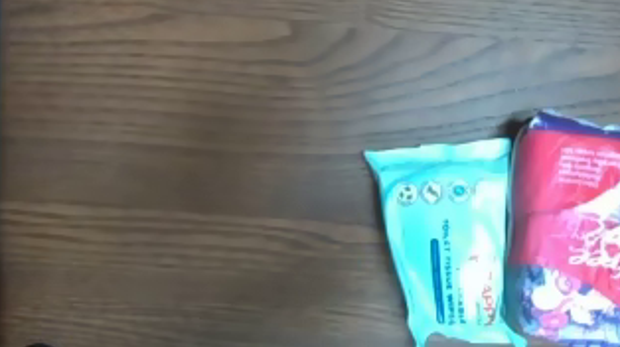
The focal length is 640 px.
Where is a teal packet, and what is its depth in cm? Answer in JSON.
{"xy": [443, 182], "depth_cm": 37.7}
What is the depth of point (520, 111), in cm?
40.7
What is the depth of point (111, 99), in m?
0.395
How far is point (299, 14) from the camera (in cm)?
40.1
